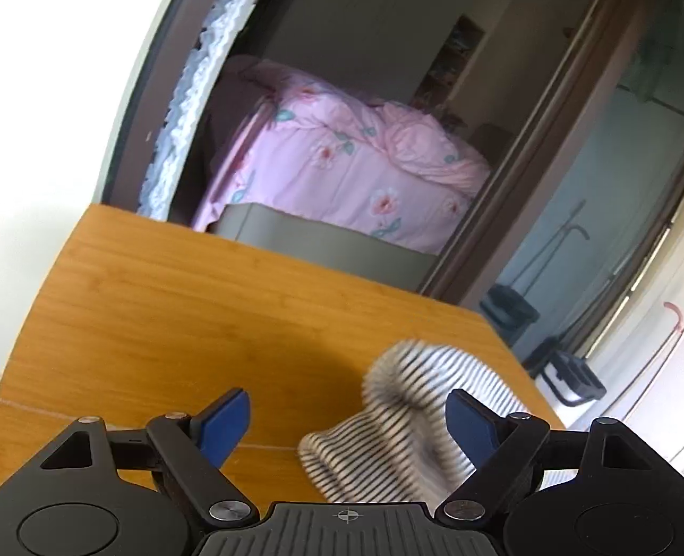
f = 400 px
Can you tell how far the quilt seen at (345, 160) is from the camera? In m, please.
~1.278 meters
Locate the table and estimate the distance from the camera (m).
(175, 320), 0.290 meters
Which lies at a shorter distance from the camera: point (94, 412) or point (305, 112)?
point (94, 412)
